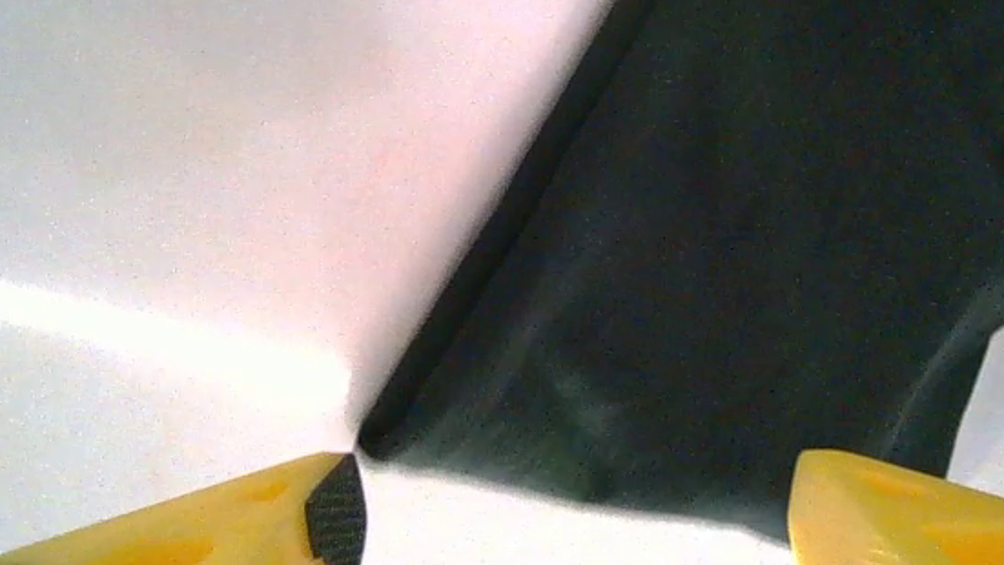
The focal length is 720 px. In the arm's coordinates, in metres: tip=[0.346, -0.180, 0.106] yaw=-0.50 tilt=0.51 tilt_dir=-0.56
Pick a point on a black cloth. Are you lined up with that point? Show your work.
Black cloth: pixel (828, 148)
Going straight down, the gripper lands at: (380, 220)
Offset right in the picture ≈ 0.133 m
Offset up in the picture ≈ -0.007 m, after correcting for the viewing angle (in raw pixels, the point is above the landing spot)
Picture right, in the arm's axes = (cos(yaw), sin(yaw)) = (cos(-0.50), sin(-0.50)) = (0.878, -0.479)
Picture up, in the arm's axes = (-sin(yaw), cos(yaw)) = (0.479, 0.878)
Move = offset right × picture right + offset up × picture up = 0.133 × (0.878, -0.479) + (-0.007) × (0.479, 0.878) = (0.113, -0.070) m
Goal = tip + move = (0.346, -0.180) + (0.113, -0.070) = (0.459, -0.250) m
Distance to move = √(0.113² + (-0.070)²) = 0.133 m
Lined up (within 0.02 m)? 0.133 ≥ 0.02, so no
